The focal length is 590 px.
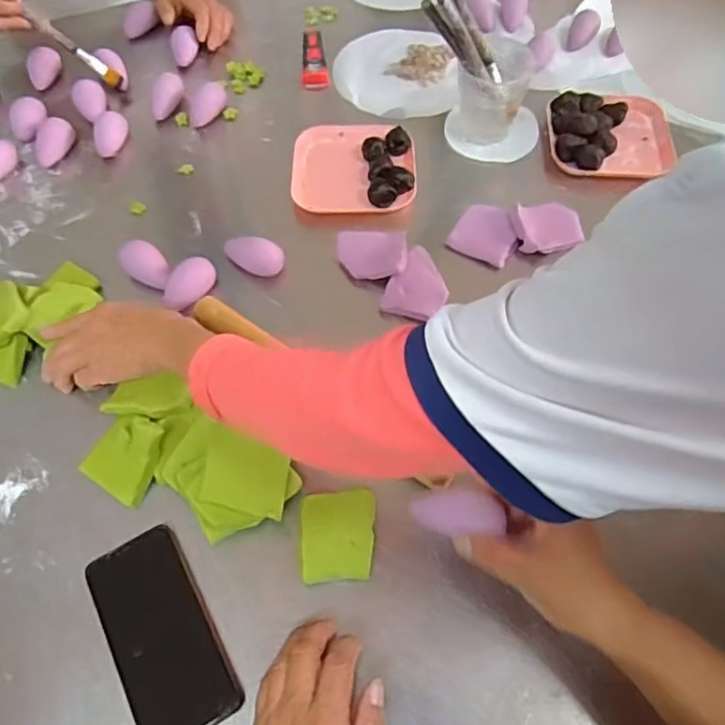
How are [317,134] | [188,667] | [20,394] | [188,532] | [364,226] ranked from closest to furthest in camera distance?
1. [188,667]
2. [188,532]
3. [20,394]
4. [364,226]
5. [317,134]

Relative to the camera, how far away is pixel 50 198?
730 mm

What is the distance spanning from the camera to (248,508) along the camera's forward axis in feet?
1.587

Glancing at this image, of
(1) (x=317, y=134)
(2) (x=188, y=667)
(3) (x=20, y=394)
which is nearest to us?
(2) (x=188, y=667)

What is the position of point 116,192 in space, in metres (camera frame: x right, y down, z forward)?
(-0.304, -0.210, 0.732)

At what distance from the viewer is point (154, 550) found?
49.8 cm

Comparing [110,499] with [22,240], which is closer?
[110,499]

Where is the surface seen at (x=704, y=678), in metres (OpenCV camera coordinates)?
(0.192, 0.177, 0.332)

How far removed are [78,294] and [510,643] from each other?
20.93 inches

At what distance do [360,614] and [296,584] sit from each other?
0.057 m

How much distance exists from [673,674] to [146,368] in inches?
17.80

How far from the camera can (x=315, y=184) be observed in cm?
71.9

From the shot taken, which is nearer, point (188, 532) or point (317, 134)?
point (188, 532)

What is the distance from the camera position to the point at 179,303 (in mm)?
620

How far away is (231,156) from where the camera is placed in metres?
0.754

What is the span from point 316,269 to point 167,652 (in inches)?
15.65

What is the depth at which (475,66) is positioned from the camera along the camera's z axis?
25.60 inches

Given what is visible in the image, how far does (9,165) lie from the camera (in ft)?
2.490

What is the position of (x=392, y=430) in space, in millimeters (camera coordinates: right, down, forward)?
(15, 34, 301)

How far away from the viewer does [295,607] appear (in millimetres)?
477

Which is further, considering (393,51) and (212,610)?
(393,51)

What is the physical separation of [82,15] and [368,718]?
1100mm

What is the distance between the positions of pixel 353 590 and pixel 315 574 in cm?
3.6
